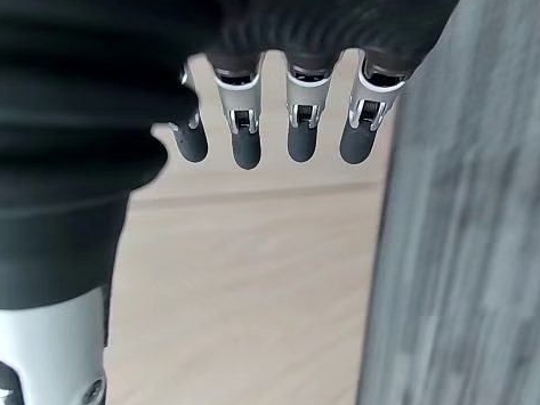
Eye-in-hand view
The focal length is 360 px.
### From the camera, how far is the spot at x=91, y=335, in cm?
5.8

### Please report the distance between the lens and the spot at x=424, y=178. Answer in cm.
72.0

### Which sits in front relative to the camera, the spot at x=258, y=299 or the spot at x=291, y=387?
spot at x=258, y=299

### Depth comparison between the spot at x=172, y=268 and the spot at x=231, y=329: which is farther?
spot at x=231, y=329

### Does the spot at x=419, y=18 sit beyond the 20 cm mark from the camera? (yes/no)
no

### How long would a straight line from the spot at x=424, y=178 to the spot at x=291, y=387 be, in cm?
45.5

